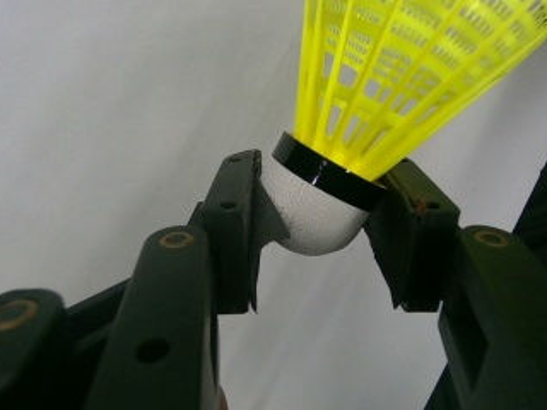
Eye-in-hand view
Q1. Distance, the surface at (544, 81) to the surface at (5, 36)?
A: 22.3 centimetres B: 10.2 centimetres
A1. A: 22.3 centimetres

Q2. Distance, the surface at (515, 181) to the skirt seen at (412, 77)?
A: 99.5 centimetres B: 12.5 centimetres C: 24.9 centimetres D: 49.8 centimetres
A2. B: 12.5 centimetres

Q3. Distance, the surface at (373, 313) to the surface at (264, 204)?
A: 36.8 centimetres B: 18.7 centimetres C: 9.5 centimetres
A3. C: 9.5 centimetres

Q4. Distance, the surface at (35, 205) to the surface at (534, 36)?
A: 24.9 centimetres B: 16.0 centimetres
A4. B: 16.0 centimetres

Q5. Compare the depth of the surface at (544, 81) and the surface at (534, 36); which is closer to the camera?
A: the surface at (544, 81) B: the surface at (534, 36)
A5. B: the surface at (534, 36)

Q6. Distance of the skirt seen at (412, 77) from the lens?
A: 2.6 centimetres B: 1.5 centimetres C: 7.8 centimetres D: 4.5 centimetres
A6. C: 7.8 centimetres

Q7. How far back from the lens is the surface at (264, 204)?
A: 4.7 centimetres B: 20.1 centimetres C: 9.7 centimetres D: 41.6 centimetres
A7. C: 9.7 centimetres

